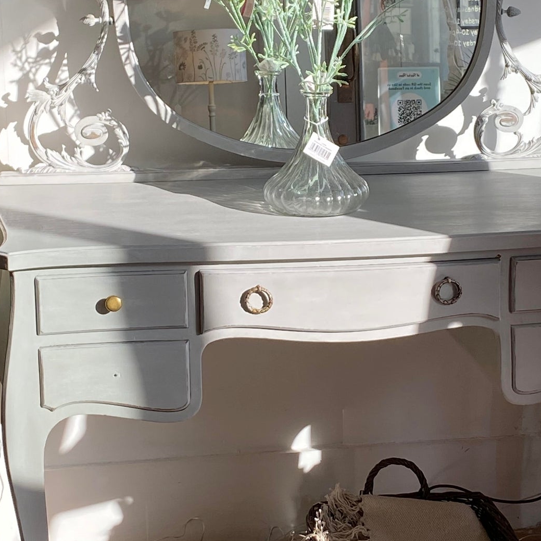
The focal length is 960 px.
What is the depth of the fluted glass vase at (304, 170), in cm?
169.1
